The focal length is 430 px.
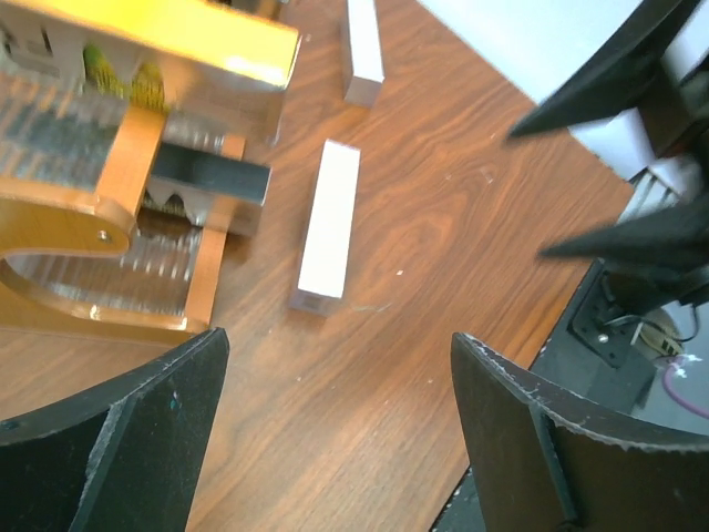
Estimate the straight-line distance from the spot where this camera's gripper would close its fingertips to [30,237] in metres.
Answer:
0.160

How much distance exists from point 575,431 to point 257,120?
21.8cm

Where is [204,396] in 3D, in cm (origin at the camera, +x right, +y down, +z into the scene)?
(-4.5, 3.6, 12.3)

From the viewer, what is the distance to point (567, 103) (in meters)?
0.250

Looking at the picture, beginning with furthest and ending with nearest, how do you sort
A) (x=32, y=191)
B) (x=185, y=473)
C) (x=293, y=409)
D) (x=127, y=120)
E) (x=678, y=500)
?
(x=293, y=409) → (x=127, y=120) → (x=32, y=191) → (x=185, y=473) → (x=678, y=500)

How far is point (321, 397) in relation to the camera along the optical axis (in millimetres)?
355

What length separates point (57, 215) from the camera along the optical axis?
18.6 centimetres

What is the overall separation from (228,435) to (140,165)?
203 mm

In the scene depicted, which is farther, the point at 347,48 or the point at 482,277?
the point at 347,48

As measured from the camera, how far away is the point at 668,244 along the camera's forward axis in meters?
0.213

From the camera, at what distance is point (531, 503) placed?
0.271ft

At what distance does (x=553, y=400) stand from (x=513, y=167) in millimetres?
552

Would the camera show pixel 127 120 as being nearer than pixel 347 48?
Yes

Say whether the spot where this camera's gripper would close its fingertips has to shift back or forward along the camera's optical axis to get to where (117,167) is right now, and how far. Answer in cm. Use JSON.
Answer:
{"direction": "forward", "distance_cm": 6.4}

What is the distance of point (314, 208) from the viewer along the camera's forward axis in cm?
38.7

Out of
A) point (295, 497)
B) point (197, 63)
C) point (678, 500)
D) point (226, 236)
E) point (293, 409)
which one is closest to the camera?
point (678, 500)

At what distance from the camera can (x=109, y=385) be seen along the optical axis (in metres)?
0.093

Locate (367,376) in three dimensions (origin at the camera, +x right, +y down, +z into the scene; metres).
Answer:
(0.005, 0.093, 0.377)

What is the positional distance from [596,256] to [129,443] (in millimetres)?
237

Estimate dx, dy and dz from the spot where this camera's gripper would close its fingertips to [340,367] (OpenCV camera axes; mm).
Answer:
(-10, 60, 224)

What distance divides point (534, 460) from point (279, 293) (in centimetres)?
32.3

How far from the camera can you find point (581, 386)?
445 mm

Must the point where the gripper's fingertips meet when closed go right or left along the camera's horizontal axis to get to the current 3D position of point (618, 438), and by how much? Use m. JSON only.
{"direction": "right", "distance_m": 0.046}

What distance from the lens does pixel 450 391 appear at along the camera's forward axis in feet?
1.302

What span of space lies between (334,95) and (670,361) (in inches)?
20.15

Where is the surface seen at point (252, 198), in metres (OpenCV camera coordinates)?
(-0.085, -0.055, 0.336)

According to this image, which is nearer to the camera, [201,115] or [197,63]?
[197,63]
